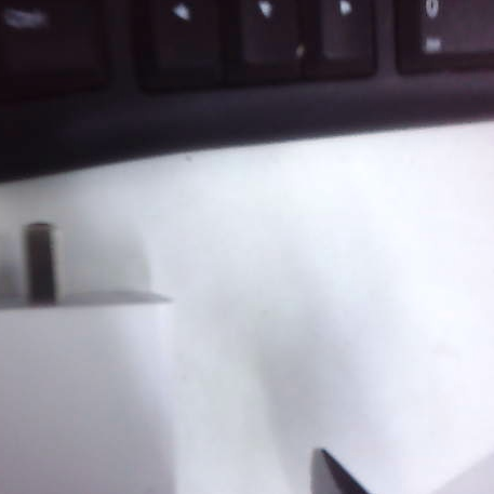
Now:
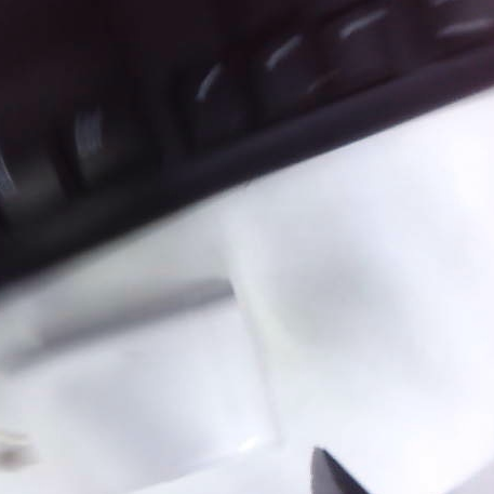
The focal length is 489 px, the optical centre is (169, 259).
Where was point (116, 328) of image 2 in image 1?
out of view
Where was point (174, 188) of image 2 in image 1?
[114, 121]
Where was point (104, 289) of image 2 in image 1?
out of view
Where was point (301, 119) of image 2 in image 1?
[275, 86]
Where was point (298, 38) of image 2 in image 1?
out of view
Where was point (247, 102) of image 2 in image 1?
[225, 44]
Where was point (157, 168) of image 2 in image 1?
[101, 87]
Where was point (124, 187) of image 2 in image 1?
[53, 98]
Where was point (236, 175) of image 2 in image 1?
[189, 130]
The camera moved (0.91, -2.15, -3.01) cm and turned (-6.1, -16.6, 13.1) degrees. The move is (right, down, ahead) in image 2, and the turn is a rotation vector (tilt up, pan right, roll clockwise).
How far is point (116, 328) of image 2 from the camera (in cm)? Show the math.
In image 1: out of view, so can't triangulate
Estimated depth ≈ 15.7 cm
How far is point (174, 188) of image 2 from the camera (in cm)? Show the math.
In image 1: (114, 121)
Lens distortion: small
Without the rotation = (114, 121) rotated by (6.1, 16.6, -13.1) degrees = (219, 63)
Shift in y = 63 − 188 = -125 px
Pixels from centre = 63 − 259 = -196 px
Depth = (focal length × move down − pixels from centre × move ahead) ÷ shift = (489 × (-2.15) − (-196) × (-3.01)) ÷ (-125) = (-1051.35 − 589.96) ÷ (-125) = -1641.31 ÷ (-125) = 13.1 cm
